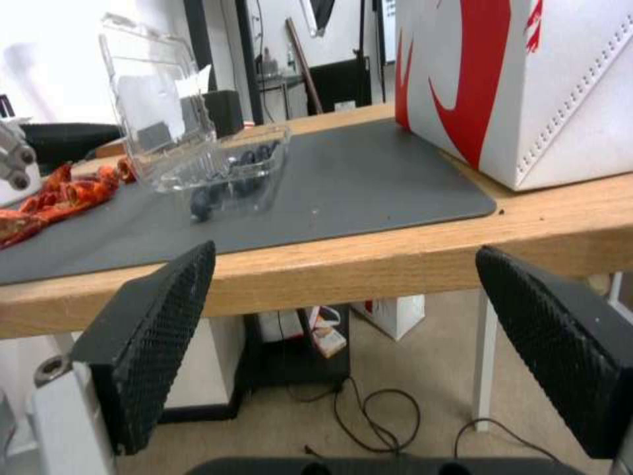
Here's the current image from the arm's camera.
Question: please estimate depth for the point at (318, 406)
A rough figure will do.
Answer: Close to 113 centimeters.

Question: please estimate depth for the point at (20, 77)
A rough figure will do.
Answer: Close to 82 centimeters.

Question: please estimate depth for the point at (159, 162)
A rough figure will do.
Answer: Close to 24 centimeters.

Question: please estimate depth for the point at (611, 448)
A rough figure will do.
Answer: Close to 7 centimeters.

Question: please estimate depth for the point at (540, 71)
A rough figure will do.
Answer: Close to 19 centimeters.

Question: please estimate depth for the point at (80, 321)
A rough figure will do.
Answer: Close to 21 centimeters.

